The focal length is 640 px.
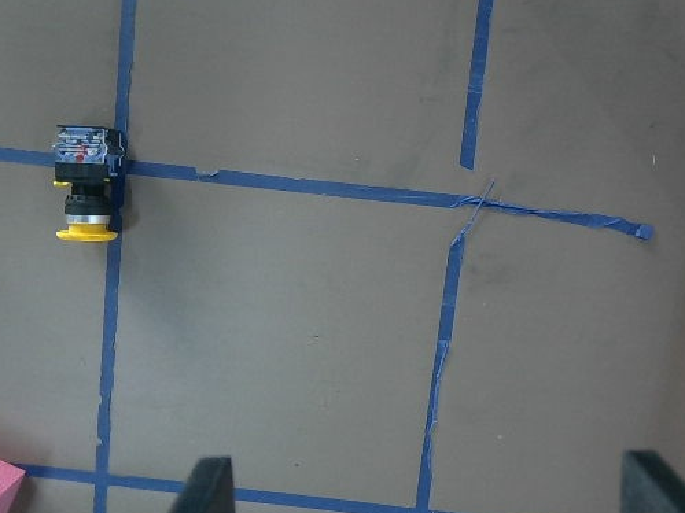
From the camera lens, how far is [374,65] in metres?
0.431

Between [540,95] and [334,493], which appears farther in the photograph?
[334,493]

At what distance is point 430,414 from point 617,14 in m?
0.308

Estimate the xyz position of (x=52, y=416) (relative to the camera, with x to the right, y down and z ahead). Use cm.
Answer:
(-21.6, 11.9, 49.0)

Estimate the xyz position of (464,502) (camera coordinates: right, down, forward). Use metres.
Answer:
(0.092, 0.184, 0.478)

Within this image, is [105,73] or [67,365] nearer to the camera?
[105,73]

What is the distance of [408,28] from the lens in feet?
1.394

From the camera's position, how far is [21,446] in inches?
19.53

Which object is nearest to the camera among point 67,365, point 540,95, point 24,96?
point 540,95

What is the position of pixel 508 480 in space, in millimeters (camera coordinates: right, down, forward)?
(123, 167, 472)

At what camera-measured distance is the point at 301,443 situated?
18.88 inches

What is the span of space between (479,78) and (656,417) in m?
0.276

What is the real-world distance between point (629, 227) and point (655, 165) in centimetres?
4.6

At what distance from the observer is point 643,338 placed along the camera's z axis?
1.468 feet

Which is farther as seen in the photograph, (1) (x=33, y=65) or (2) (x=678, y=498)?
(1) (x=33, y=65)

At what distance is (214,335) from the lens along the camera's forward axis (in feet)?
1.545

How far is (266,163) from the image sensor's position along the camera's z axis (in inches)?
17.61

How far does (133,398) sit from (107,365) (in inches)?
1.22

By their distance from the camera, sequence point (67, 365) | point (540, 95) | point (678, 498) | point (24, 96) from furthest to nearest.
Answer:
point (67, 365) → point (24, 96) → point (540, 95) → point (678, 498)

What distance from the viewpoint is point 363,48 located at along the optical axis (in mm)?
429

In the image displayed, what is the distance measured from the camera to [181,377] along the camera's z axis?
47.8cm

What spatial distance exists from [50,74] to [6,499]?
31.0 cm

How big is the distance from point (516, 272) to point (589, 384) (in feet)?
0.326
